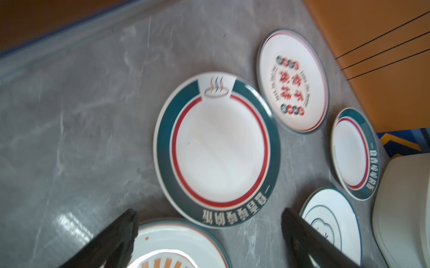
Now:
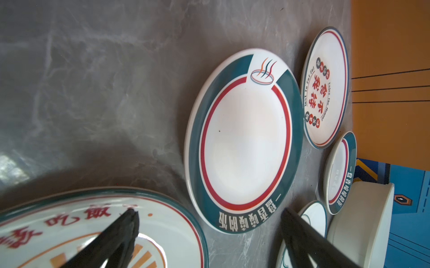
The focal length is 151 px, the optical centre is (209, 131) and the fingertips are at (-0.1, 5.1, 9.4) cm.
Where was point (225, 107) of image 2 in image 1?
[190, 124]
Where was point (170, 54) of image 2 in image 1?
[136, 100]
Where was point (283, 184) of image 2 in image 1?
[270, 177]
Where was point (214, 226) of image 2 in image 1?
[200, 222]
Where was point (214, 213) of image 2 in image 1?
[197, 211]
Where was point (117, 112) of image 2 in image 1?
[106, 148]
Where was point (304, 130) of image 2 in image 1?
[277, 123]
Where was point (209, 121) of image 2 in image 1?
[176, 138]
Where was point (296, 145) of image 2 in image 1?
[272, 138]
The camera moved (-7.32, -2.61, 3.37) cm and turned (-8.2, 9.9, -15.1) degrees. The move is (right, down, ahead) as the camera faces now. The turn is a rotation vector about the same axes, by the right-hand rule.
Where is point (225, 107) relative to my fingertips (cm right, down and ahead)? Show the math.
Same point in image 1: (190, 124)
Lens distortion: small
Corrected for the turn = (190, 124) rotated by (8.2, -9.9, 15.1) degrees = (168, 93)
Shift in x = 168 - 225 = -57 px
Pixels from centre = 168 - 209 = -41 px
Depth = (focal length × move right - pixels from centre × move ahead) / shift = (151 × (-7.32) - (-41) × 3.37) / (-57) = (-1105.32 - (-138.17)) / (-57) = -967.15 / (-57) = 17.0 cm
Right of the camera = (x - centre x) × depth / focal length = (225 - 209) × 17.0 / 151 = 1.8 cm
Down from the camera = (y - centre y) × depth / focal length = (107 - 131) × 17.0 / 151 = -2.7 cm
Offset = (right, down, depth) - fingertips = (1.8, -2.7, 17.0) - (-0.1, 5.1, 9.4) = (1.9, -7.8, 7.6) cm
Is that point where the fingertips would close? no
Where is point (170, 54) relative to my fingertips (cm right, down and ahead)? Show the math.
Same point in image 1: (136, 100)
Lens distortion: small
Corrected for the turn = (136, 100) rotated by (8.2, -9.9, 15.1) degrees = (112, 47)
Shift in x = 112 - 170 = -58 px
Pixels from centre = 112 - 209 = -97 px
Depth = (focal length × move right - pixels from centre × move ahead) / shift = (151 × (-7.32) - (-97) × 3.37) / (-58) = (-1105.32 - (-326.89)) / (-58) = -778.43 / (-58) = 13.4 cm
Right of the camera ≈ -3.5 cm
Down from the camera ≈ -6.5 cm
Offset = (right, down, depth) - fingertips = (-3.5, -6.5, 13.4) - (-0.1, 5.1, 9.4) = (-3.4, -11.6, 4.0) cm
Is that point where the fingertips would close? no
